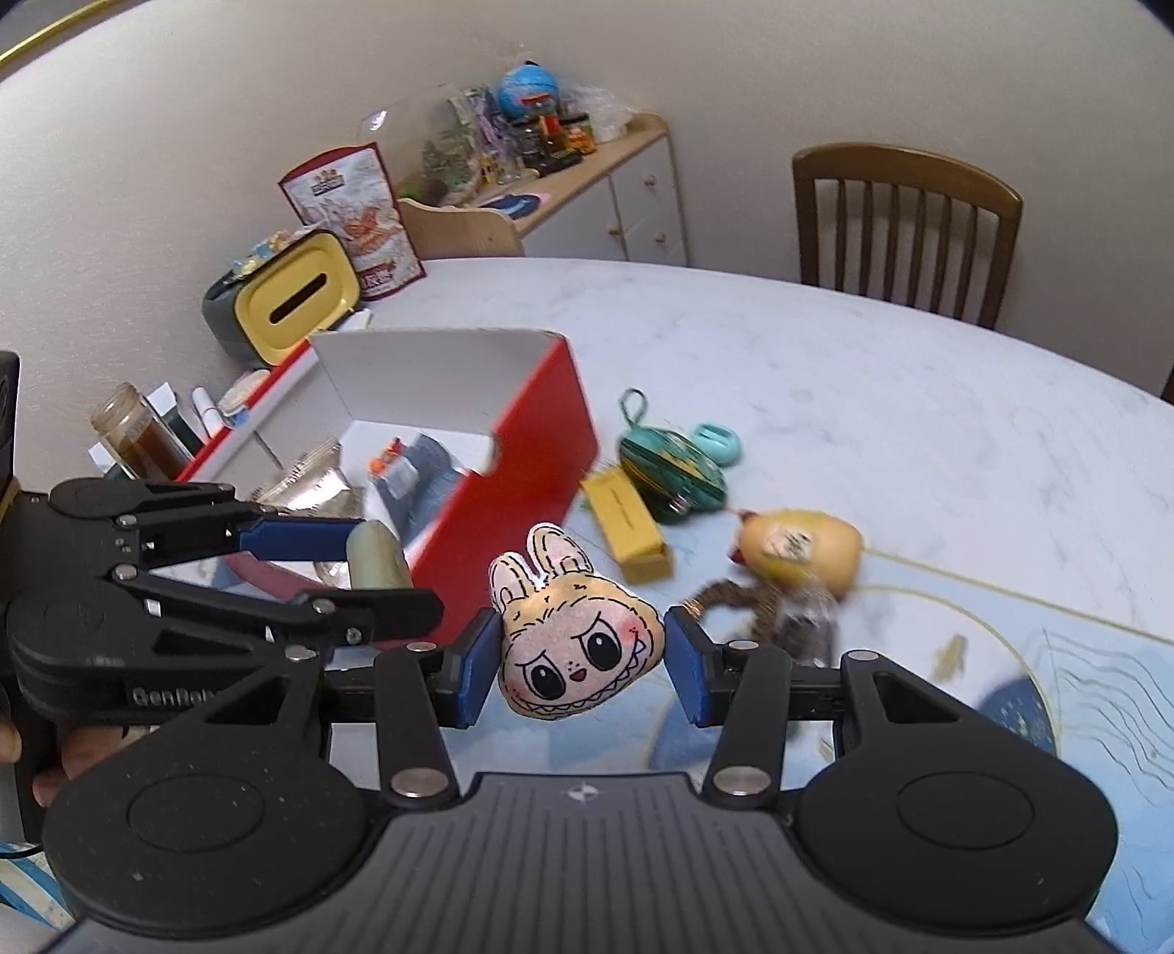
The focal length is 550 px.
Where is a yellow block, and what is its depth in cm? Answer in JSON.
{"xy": [633, 538], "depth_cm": 32.8}
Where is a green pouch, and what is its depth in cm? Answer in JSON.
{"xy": [679, 481], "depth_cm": 34.2}
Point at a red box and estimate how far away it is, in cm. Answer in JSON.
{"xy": [360, 398], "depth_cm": 50.1}
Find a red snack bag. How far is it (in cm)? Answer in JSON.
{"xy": [340, 190], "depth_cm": 61.2}
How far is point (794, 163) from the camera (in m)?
0.830
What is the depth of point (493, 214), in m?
0.689
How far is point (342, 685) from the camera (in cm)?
8.3
